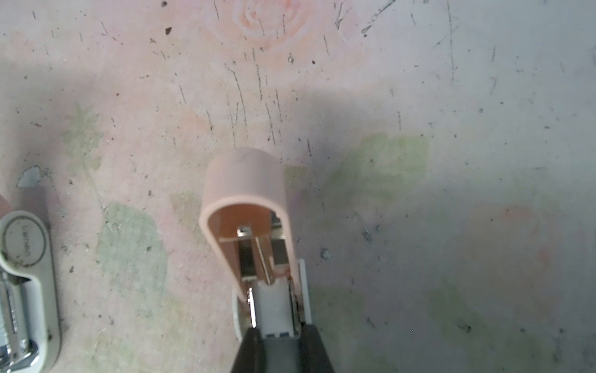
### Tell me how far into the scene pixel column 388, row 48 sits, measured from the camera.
approximately 148mm

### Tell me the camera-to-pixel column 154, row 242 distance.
approximately 139mm

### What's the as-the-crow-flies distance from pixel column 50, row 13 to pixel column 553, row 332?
approximately 274mm

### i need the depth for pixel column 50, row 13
approximately 154mm

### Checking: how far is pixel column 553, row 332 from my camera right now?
approximately 132mm

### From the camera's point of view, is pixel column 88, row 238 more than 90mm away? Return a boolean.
true

